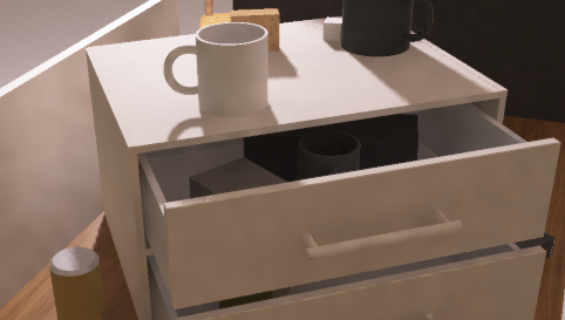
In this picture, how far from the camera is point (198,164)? 103.3 cm
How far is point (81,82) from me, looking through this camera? 134.0 cm
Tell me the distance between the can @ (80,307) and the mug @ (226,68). 29.5 cm
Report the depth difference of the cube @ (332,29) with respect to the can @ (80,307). 24.5 cm
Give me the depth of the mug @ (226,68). 84.5 cm
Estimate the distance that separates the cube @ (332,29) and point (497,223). 36.2 cm
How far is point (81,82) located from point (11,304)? 47.0 cm
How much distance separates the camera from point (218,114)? 87.1 cm
